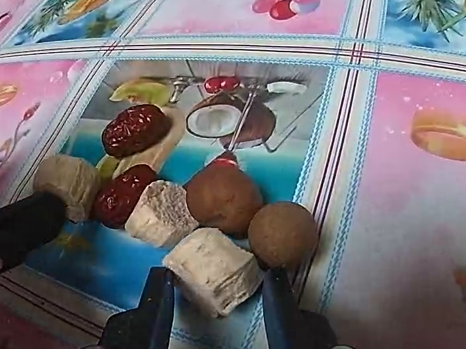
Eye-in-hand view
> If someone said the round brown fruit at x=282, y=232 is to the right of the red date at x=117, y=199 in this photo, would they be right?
yes
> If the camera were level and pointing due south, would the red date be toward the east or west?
east
